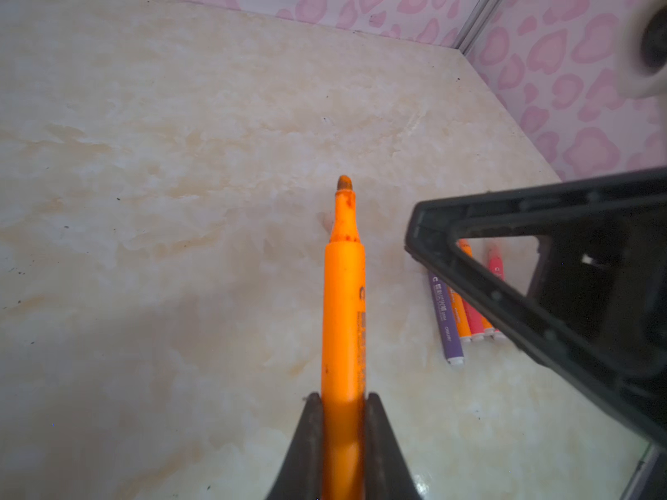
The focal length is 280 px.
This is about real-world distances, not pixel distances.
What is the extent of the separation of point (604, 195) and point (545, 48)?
0.718m

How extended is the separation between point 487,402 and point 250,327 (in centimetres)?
23.4

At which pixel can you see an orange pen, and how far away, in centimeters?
(344, 312), 9.1 centimeters

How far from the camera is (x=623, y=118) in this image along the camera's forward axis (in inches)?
19.20

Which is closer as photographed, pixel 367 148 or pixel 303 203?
pixel 303 203

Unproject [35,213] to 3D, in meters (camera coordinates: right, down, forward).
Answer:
(-0.222, -0.025, 0.215)

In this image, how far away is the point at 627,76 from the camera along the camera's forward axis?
0.112 meters

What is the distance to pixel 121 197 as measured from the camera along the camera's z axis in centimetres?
24.1

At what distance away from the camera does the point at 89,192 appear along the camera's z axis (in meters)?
0.234

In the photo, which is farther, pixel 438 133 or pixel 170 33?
pixel 438 133

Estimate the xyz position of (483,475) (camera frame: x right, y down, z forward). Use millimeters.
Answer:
(128, 180, 235)

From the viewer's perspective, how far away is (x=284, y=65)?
0.399 m

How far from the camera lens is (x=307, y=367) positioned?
0.747 feet

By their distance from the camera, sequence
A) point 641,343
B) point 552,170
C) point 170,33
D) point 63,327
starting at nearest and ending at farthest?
point 641,343, point 63,327, point 170,33, point 552,170

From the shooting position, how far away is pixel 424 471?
0.727 ft

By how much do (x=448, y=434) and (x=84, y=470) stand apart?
25.6 cm

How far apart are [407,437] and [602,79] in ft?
2.210

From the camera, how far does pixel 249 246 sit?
25.9cm
